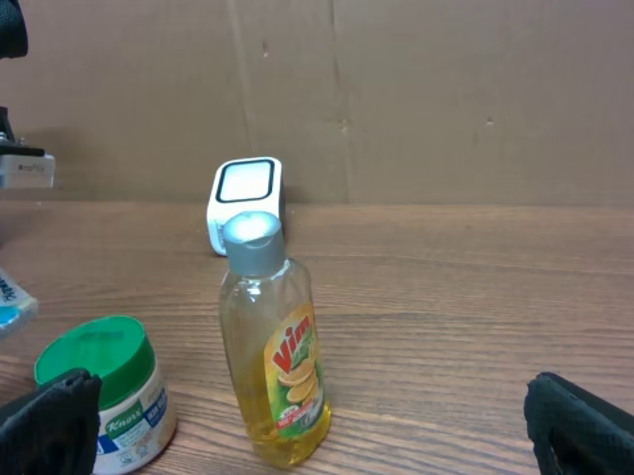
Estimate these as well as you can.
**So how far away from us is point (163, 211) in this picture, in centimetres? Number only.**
70.4

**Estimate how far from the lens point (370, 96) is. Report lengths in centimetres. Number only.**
56.7

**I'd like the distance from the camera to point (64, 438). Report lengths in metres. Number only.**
0.082

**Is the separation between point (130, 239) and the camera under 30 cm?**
no

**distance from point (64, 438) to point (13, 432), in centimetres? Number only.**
1.5

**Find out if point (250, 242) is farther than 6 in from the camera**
yes

